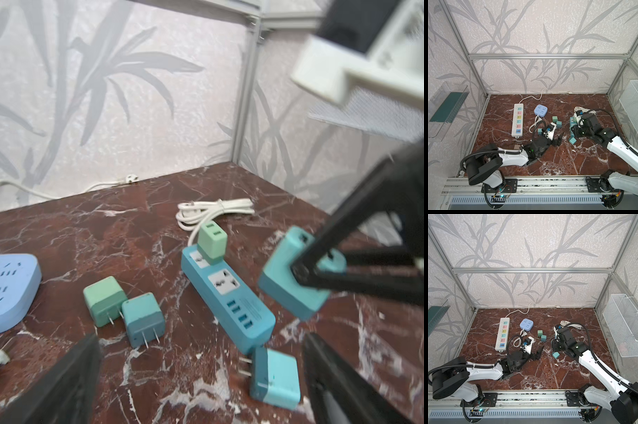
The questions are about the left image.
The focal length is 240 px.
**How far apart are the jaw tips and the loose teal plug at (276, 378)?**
193 millimetres

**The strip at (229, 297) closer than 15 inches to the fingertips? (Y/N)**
Y

